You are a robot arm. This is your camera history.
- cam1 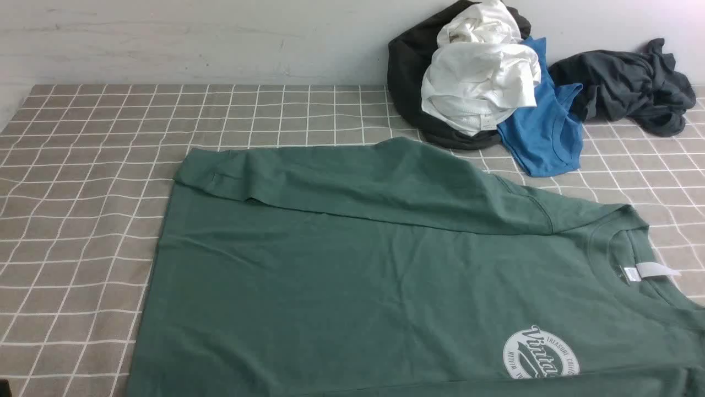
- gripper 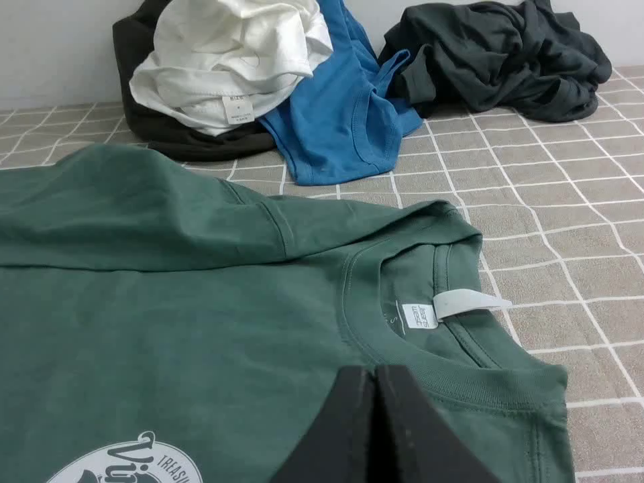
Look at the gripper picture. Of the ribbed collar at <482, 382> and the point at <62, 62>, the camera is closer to the ribbed collar at <482, 382>.
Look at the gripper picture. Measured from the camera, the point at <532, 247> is 0.419 m away.
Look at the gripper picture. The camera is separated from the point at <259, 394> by 0.332 m.
